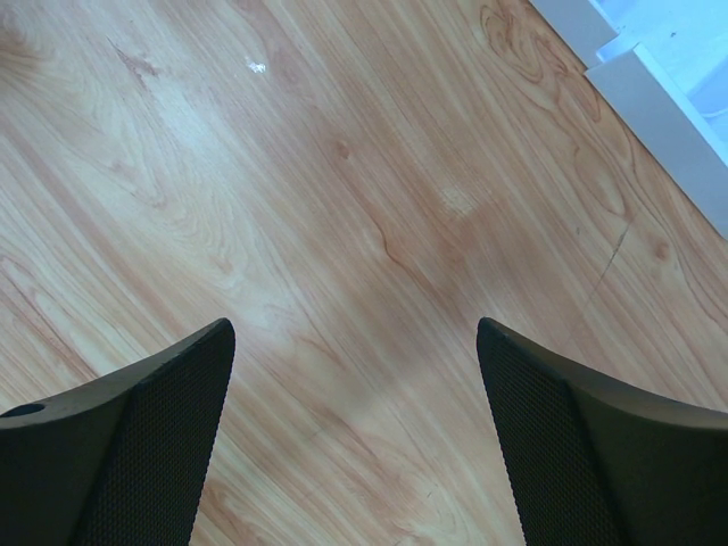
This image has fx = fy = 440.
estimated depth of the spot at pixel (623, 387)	8.8 centimeters
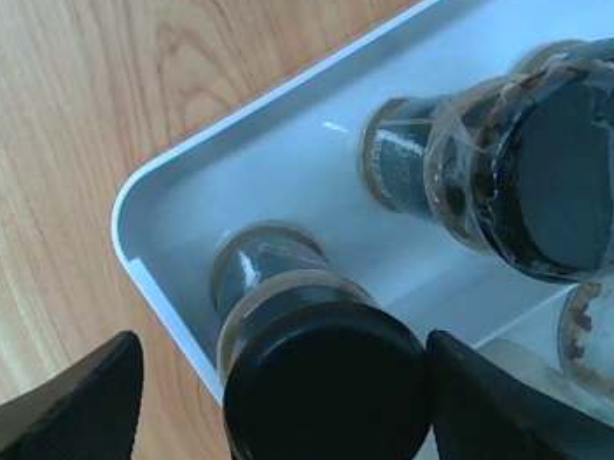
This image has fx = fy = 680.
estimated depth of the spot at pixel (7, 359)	21.9 centimeters
